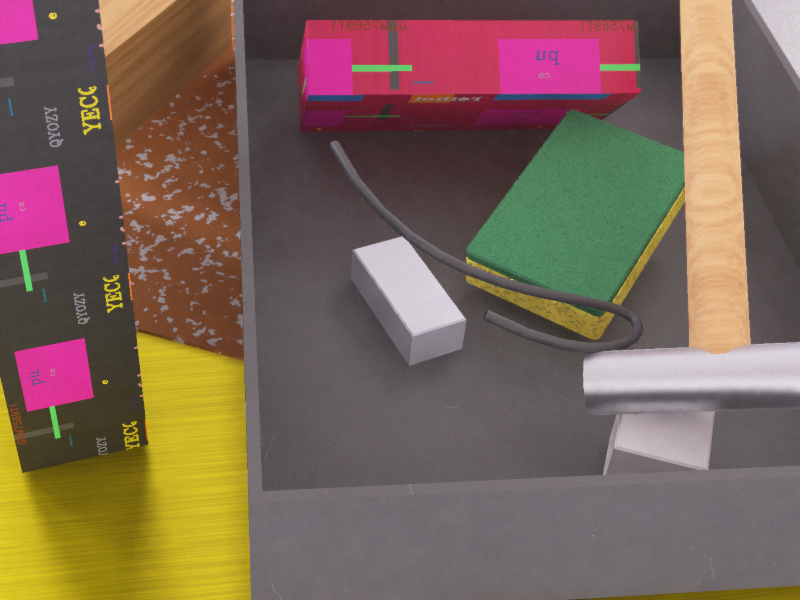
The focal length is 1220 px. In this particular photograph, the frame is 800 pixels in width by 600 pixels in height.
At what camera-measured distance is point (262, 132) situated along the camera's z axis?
0.705 metres

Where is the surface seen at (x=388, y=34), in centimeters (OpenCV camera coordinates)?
(-0.6, -13.6, 62.2)

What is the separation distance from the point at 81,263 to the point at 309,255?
191 mm

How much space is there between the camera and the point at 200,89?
73.7cm

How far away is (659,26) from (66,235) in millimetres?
465

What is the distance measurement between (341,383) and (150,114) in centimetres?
23.7

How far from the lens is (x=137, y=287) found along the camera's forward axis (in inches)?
23.98

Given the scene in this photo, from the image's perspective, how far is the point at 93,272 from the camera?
0.460 metres

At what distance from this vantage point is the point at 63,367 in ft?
1.599

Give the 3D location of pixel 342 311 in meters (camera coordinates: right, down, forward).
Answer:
(-0.028, 0.006, 0.603)

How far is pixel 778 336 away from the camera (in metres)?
0.612

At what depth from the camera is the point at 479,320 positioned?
0.605 meters

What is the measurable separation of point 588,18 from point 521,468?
346 mm

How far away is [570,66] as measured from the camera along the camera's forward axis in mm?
633

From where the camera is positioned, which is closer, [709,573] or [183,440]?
[709,573]

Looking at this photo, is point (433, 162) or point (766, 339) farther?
point (433, 162)

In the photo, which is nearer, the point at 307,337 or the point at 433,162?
the point at 307,337

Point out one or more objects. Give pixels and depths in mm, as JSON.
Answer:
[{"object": "sponge", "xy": [581, 219], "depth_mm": 603}]
